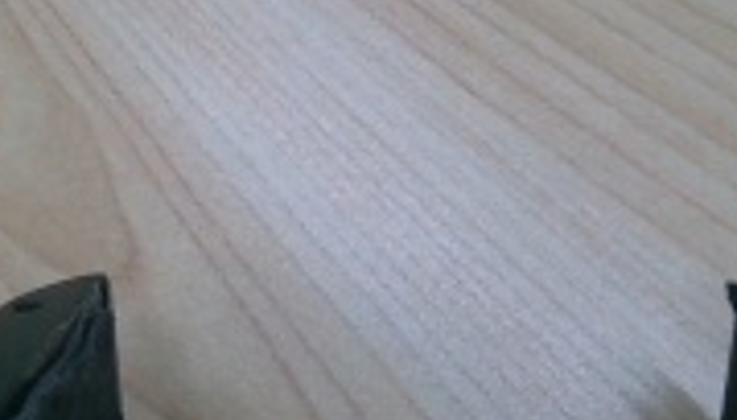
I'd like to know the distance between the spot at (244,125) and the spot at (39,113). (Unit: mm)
31 mm

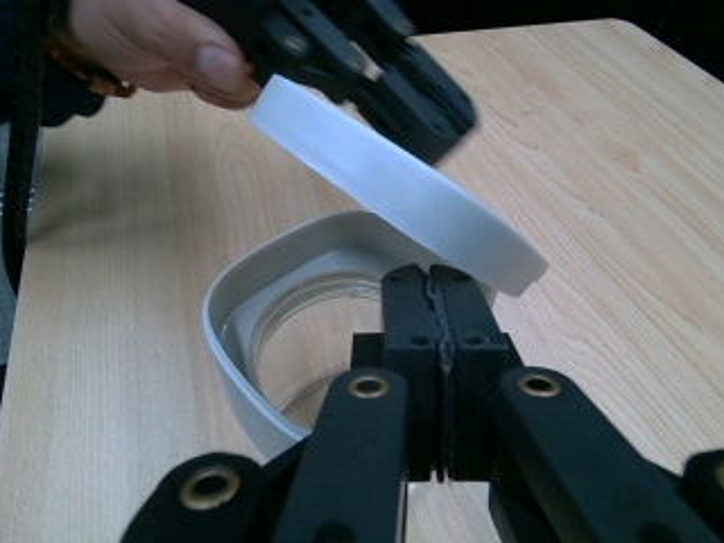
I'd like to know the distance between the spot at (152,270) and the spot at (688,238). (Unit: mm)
346 mm

